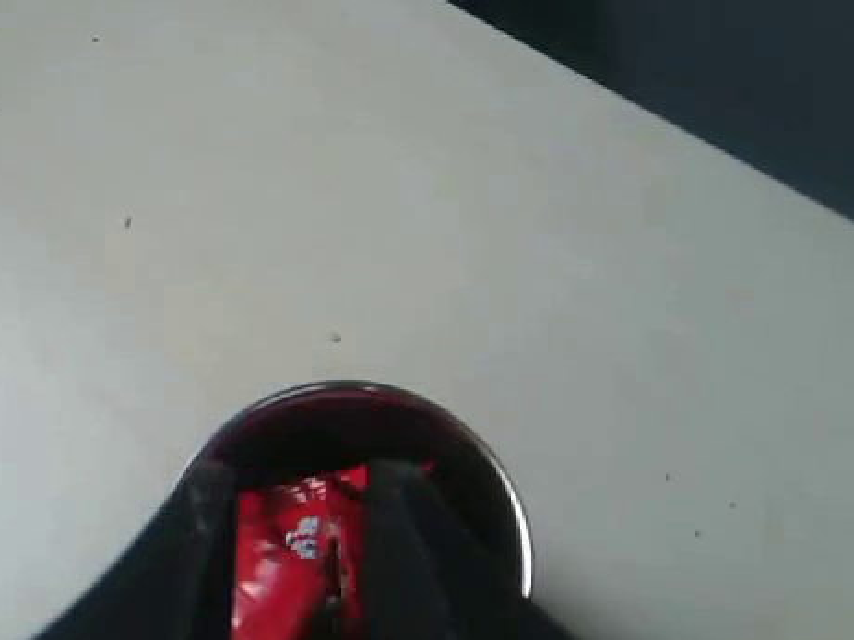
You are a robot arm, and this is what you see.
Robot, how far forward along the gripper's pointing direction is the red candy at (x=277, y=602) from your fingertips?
1.8 cm
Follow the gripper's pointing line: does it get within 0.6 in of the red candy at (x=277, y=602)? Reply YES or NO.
NO
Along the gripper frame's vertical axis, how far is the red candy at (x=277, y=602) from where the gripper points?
down by 2.7 cm
